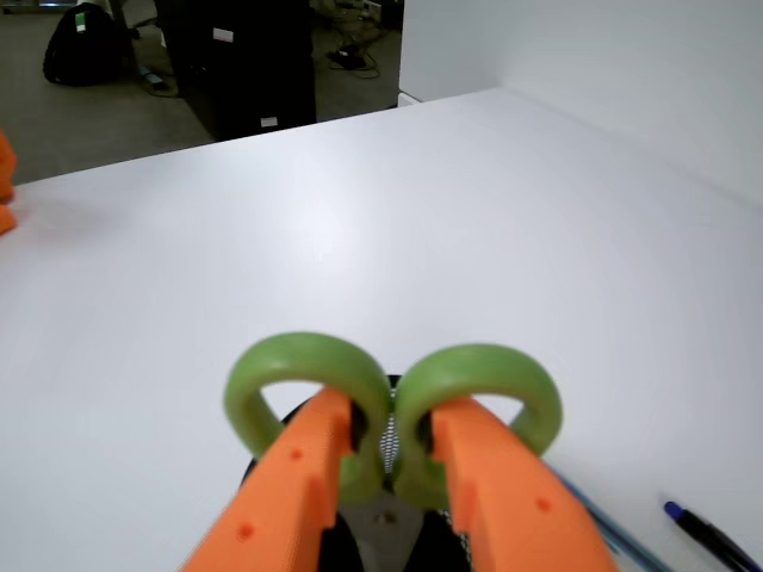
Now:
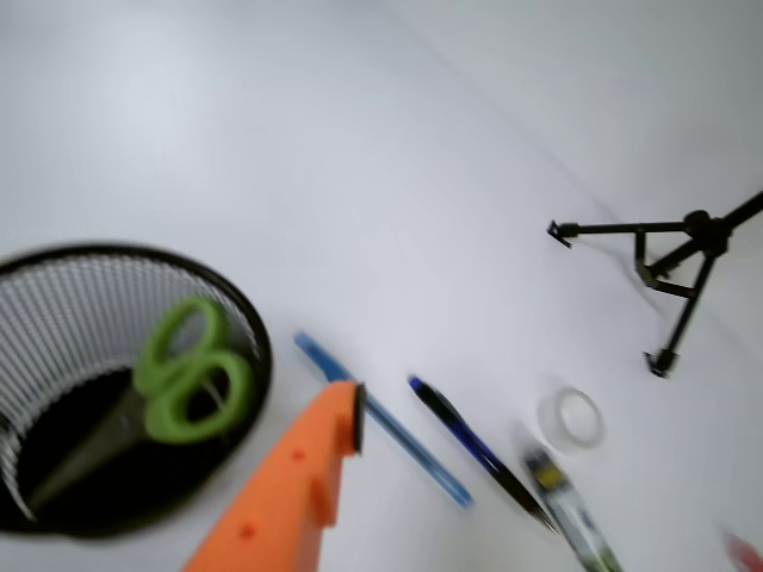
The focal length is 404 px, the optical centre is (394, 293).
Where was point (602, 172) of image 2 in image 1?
out of view
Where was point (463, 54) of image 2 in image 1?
[617, 127]
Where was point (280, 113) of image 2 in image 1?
[452, 225]
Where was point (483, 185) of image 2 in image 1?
[680, 253]
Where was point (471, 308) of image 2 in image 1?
[710, 402]
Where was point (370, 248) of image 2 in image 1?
[566, 342]
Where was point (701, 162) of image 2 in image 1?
out of view
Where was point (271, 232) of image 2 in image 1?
[464, 338]
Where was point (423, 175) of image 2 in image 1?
[606, 255]
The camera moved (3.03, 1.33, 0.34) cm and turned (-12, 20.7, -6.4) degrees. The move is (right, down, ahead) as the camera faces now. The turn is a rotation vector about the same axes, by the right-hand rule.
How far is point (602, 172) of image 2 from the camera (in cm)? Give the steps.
In image 1: out of view, so can't triangulate
Depth by eye ≈ 52.1 cm
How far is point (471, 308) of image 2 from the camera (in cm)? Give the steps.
In image 1: (710, 402)
Lens distortion: small
Without the rotation = (710, 402) rotated by (12, -20.7, 6.4) degrees = (507, 324)
Shift in x = 507 - 471 = 36 px
Pixels from centre = 507 - 394 = 113 px
Depth = (focal length · move right - pixels from centre · move ahead) / shift = (404 · 3.03 - 113 · 0.34) / 36 = (1224.12 - 38.42) / 36 = 1185.7 / 36 = 32.9 cm
